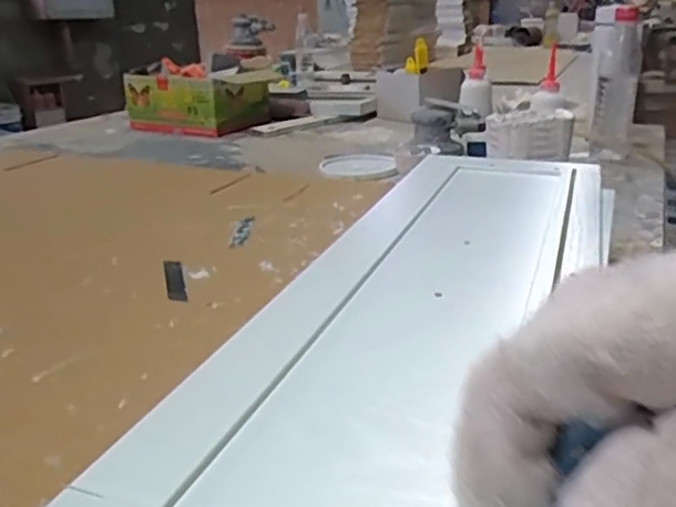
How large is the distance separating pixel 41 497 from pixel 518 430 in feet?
0.914

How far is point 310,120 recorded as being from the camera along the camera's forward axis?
134.1 centimetres

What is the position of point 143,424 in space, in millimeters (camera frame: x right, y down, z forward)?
(-79, 70, 264)

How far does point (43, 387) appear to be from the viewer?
0.431m

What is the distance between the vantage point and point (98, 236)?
3.636 ft

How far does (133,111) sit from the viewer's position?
1368mm

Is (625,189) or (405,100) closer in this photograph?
(625,189)

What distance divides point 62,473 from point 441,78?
1090mm

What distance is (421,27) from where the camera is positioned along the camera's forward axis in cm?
248.9

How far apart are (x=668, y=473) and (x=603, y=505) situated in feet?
0.057

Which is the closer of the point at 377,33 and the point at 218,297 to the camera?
the point at 218,297

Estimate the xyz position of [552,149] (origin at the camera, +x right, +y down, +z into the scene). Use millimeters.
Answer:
(289, -140, 875)

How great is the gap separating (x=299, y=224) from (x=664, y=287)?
58.2cm

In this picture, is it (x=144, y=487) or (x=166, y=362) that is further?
(x=166, y=362)

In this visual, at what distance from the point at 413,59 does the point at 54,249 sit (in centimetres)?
75.3

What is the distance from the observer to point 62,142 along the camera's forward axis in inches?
48.92

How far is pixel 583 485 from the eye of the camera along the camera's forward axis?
161mm

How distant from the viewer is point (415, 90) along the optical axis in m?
1.405

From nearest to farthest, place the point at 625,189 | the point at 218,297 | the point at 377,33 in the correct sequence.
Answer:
the point at 218,297
the point at 625,189
the point at 377,33

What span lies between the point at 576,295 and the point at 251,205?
657 millimetres

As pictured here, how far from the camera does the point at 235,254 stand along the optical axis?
655 mm

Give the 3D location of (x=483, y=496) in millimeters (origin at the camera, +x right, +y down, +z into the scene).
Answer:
(38, 63, 168)

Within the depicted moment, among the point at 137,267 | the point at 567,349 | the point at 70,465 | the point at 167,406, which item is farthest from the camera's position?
the point at 137,267
